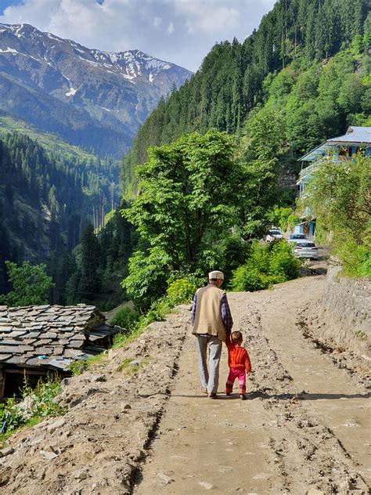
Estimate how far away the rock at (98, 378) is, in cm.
925.0
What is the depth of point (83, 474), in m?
4.496
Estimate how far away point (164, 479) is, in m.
4.469
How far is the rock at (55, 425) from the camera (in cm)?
626.2
